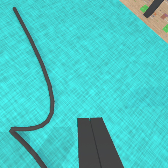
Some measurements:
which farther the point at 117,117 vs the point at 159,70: point at 159,70
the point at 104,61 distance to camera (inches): 8
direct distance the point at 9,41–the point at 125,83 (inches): 7
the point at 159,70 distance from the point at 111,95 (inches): 4
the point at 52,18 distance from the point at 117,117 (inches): 7
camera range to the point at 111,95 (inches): 7
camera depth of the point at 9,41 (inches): 7
